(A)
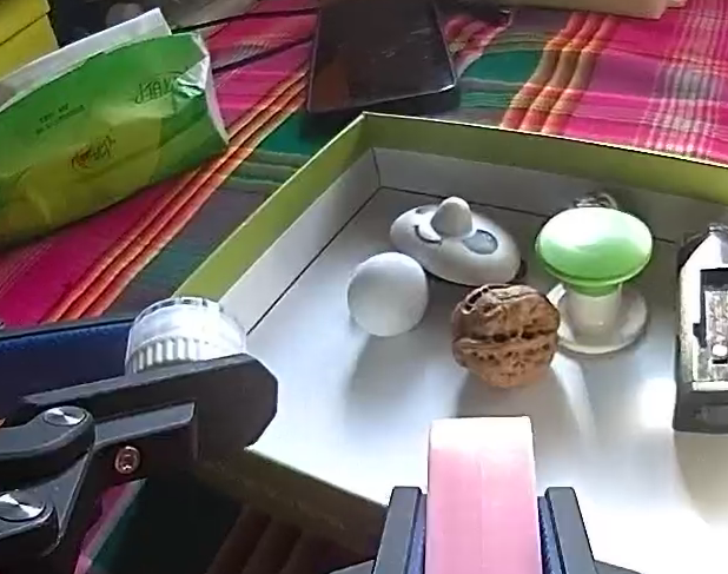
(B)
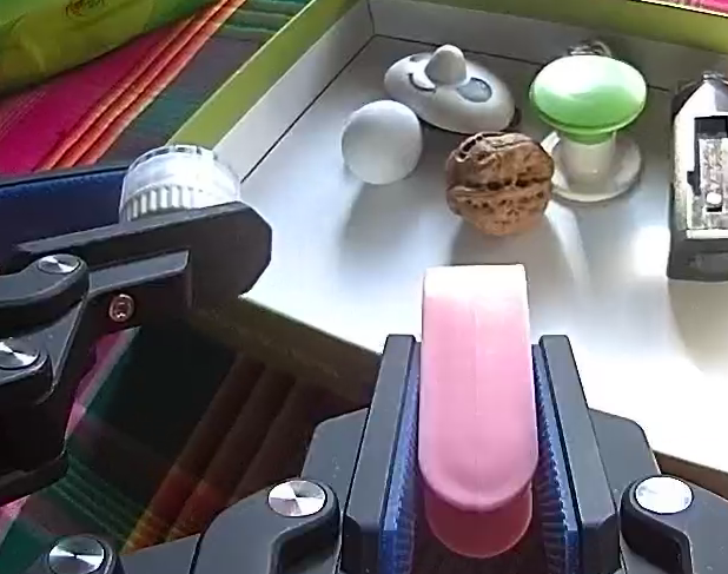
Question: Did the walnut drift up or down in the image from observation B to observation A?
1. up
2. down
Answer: 2

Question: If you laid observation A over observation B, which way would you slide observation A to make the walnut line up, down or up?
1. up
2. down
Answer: 1

